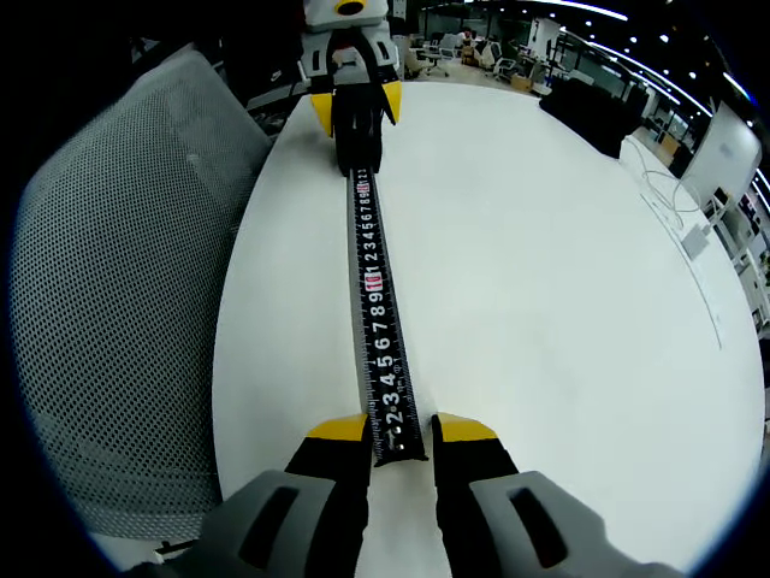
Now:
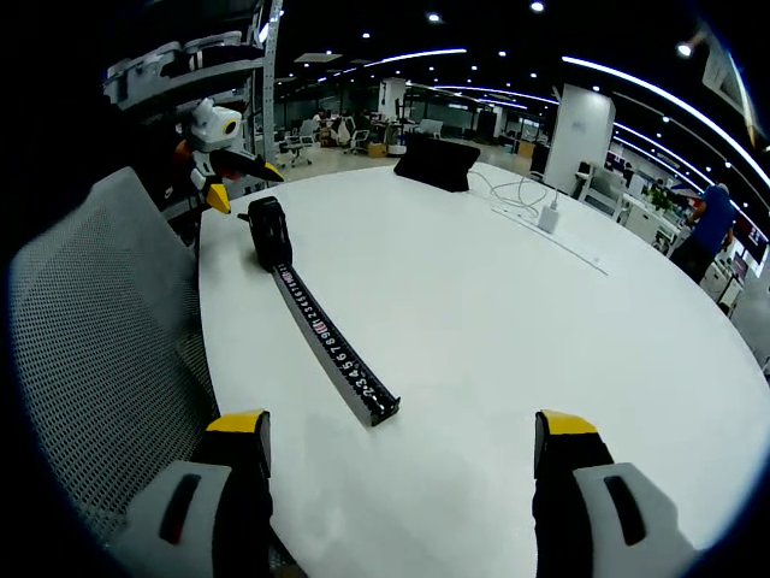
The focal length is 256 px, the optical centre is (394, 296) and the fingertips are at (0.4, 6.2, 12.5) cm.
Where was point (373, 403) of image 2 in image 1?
[390, 439]
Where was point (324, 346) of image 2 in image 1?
[364, 313]
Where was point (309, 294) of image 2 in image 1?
[380, 223]
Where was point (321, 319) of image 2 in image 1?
[381, 269]
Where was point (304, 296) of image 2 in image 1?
[373, 224]
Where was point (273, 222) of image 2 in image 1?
[360, 112]
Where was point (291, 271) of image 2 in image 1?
[371, 182]
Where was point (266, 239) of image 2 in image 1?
[350, 132]
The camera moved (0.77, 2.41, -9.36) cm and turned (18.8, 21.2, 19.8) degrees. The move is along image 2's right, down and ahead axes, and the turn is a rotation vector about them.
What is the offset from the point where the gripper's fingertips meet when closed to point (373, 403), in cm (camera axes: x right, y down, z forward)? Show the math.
In image 1: (390, 439)
Lens distortion: large, but it mostly cancels out here
Corrected for the turn = (390, 439) rotated by (-18.8, -21.2, -19.8) degrees = (362, 599)
Parallax in y = 599 - 403 = 196 px
Pixels from centre = 599 - 296 = 303 px
Depth = (focal length * move down - pixels from centre * move ahead) / parallax = (256 * 2.41 - 303 * (-9.36)) / 196 = (616.96 - (-2836.08)) / 196 = 3453.04 / 196 = 17.6 cm
Right of the camera ≈ -1.5 cm
Down from the camera ≈ 7.8 cm
Offset = (right, down, depth) - fingertips = (-1.5, 7.8, 17.6) - (0.4, 6.2, 12.5) = (-1.9, 1.6, 5.1) cm
If I closed now, would that point be between the fingertips? no
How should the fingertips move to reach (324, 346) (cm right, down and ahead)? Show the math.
In image 1: (364, 313)
Lens distortion: small
Corrected for the turn = (364, 313) rotated by (-18.8, -21.2, -19.8) degrees = (278, 440)
Parallax in y = 440 - 346 = 94 px
Pixels from centre = 440 - 296 = 144 px
Depth = (focal length * move down - pixels from centre * move ahead) / parallax = (256 * 2.41 - 144 * (-9.36)) / 94 = (616.96 - (-1347.84)) / 94 = 1964.8 / 94 = 20.9 cm
Right of the camera ≈ -6.0 cm
Down from the camera ≈ 4.2 cm
Offset = (right, down, depth) - fingertips = (-6.0, 4.2, 20.9) - (0.4, 6.2, 12.5) = (-6.4, -2.0, 8.4) cm
If I closed now, would that point be between the fingertips? no
